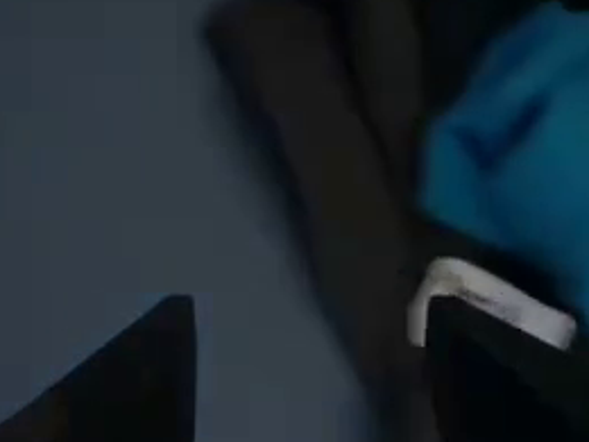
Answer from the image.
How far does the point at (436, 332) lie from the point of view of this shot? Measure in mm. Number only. 100
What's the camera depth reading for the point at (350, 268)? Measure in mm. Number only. 289
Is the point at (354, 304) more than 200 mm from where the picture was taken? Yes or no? Yes
